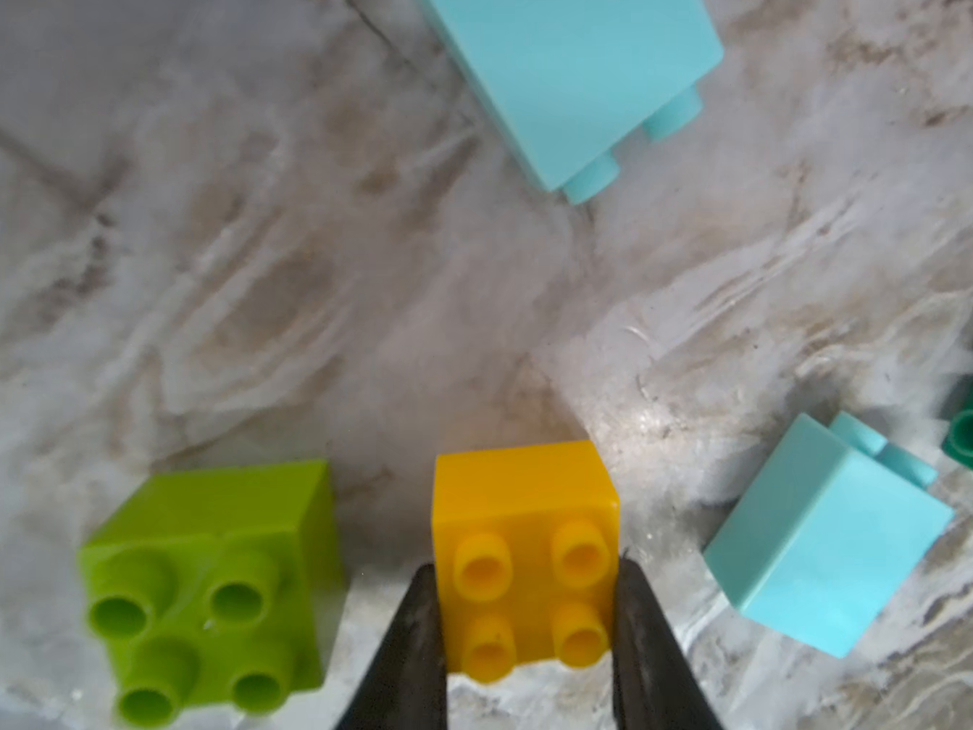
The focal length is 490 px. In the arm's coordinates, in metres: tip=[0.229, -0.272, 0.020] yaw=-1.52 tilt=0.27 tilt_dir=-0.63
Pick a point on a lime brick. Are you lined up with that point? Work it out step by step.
Lime brick: at (210, 590)
Going straight down, the gripper lands at: (530, 588)
Offset right in the picture ≈ -0.049 m
Offset up in the picture ≈ 0.019 m
Picture right, in the arm's axes = (cos(yaw), sin(yaw)) = (cos(-1.52), sin(-1.52)) = (0.051, -0.999)
Picture up, in the arm's axes = (-sin(yaw), cos(yaw)) = (0.999, 0.051)
Move = offset right × picture right + offset up × picture up = -0.049 × (0.051, -0.999) + 0.019 × (0.999, 0.051) = (0.016, 0.050) m
New position = tip + move = (0.229, -0.272) + (0.016, 0.050) = (0.245, -0.222) m
Distance to move = √(0.016² + 0.050²) = 0.052 m
Lined up (within 0.02 m)? 0.052 ≥ 0.02, so no
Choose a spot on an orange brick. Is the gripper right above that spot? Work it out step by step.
Orange brick: at (525, 561)
Going straight down, the gripper lands at: (530, 588)
Offset right in the picture ≈ -0.002 m
Offset up in the picture ≈ 0.013 m
Picture right, in the arm's axes = (cos(yaw), sin(yaw)) = (cos(-1.52), sin(-1.52)) = (0.051, -0.999)
Picture up, in the arm's axes = (-sin(yaw), cos(yaw)) = (0.999, 0.051)
Move = offset right × picture right + offset up × picture up = -0.002 × (0.051, -0.999) + 0.013 × (0.999, 0.051) = (0.013, 0.003) m
New position = tip + move = (0.229, -0.272) + (0.013, 0.003) = (0.242, -0.269) m
Distance to move = √(0.013² + 0.003²) = 0.013 m
Lined up (within 0.02 m)? 0.013 < 0.02, so yes
